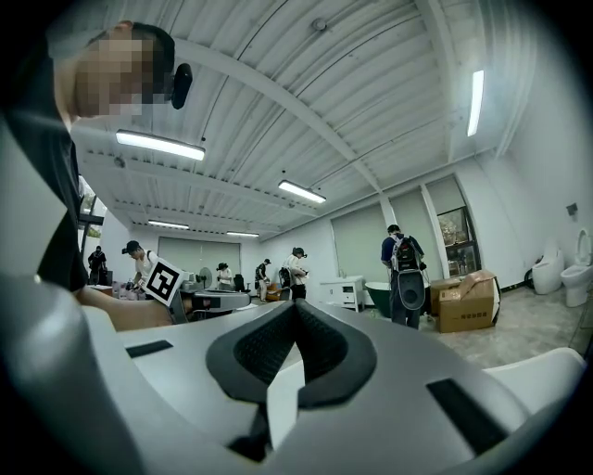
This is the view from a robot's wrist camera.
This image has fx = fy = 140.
From the lens, the spot at [320, 170] is about 2.46 meters away.
From the viewpoint of this photo, the spot at [380, 175] is 2.68 meters away.
Of the spot at [393, 181] and the spot at [255, 241], the more remote from the camera is the spot at [255, 241].
Measured from the camera, the spot at [254, 178] is 2.46 meters away.
Seen from the camera, the spot at [412, 185] lies at a depth of 2.53 meters.
A straight line from the spot at [403, 164] to the spot at [412, 185] would be 0.57 meters long.
